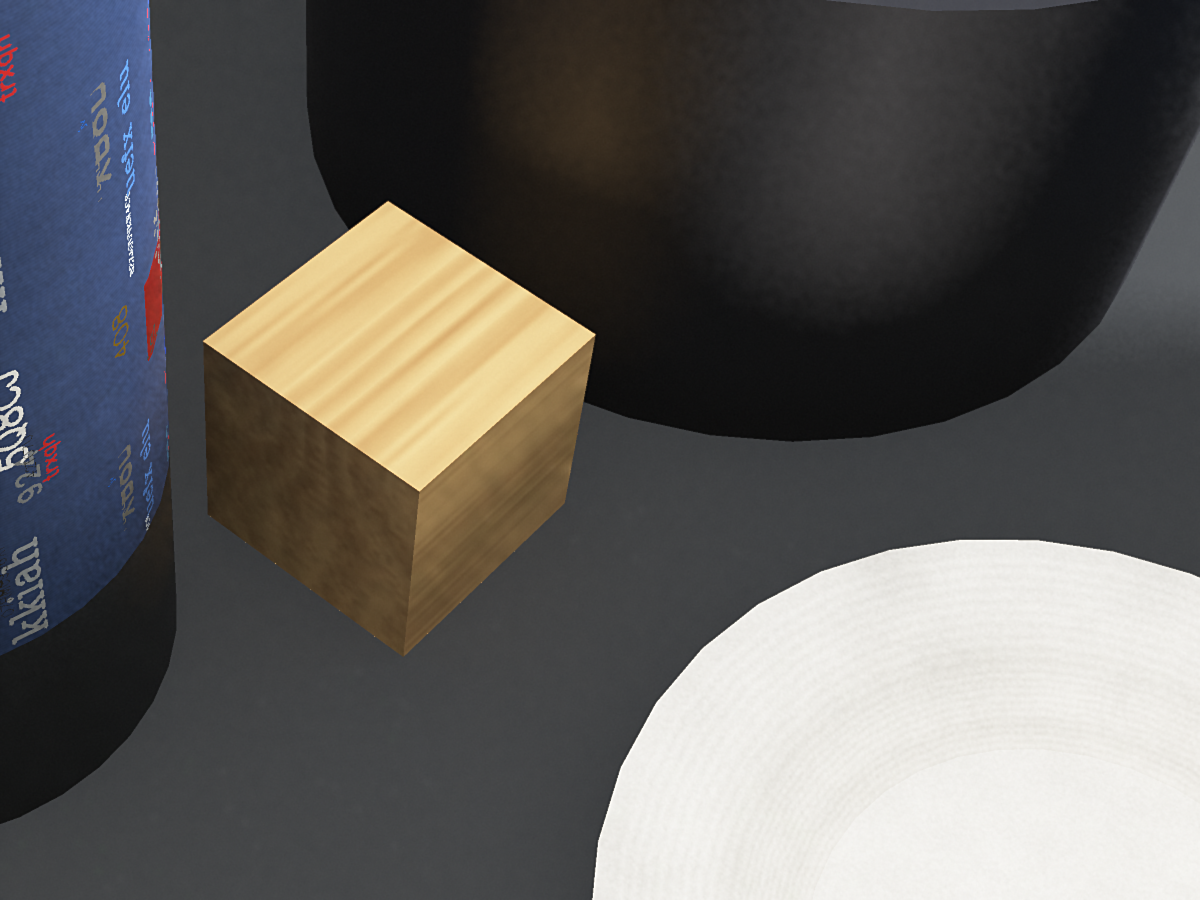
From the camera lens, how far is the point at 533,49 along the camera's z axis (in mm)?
307

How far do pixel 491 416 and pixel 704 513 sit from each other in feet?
0.193

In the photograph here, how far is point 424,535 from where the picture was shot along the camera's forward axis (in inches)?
11.82

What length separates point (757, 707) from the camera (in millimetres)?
307

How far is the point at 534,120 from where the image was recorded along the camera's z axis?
0.317m

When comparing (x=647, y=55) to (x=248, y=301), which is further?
(x=248, y=301)

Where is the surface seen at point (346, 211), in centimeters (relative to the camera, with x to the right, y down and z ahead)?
(-4.6, -4.3, 37.6)

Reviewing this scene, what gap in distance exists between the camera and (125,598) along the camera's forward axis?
28.2 centimetres

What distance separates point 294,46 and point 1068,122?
6.49 inches

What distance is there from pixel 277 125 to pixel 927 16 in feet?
0.495

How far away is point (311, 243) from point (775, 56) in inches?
4.48

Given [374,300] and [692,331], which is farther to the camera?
[692,331]

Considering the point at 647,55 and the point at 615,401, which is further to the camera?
the point at 615,401

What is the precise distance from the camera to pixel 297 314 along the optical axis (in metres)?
0.308

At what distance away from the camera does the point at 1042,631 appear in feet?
1.065

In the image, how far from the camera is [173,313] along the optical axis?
36.0 cm

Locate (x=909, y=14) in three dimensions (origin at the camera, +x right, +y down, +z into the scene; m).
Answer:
(0.042, -0.060, 0.286)
